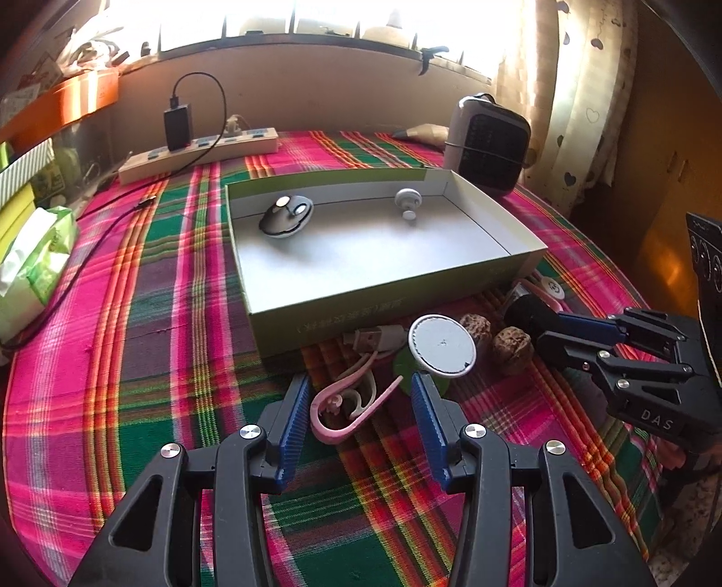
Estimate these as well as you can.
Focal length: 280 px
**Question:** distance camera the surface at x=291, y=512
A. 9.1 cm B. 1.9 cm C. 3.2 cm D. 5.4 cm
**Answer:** A

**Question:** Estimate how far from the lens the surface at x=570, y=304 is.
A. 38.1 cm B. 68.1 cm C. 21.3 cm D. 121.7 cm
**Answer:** C

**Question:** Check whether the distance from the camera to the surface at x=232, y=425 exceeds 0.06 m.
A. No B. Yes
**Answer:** B

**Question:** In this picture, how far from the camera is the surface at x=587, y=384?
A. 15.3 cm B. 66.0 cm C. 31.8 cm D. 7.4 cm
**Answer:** A

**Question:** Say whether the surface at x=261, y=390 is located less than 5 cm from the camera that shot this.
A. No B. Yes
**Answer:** A

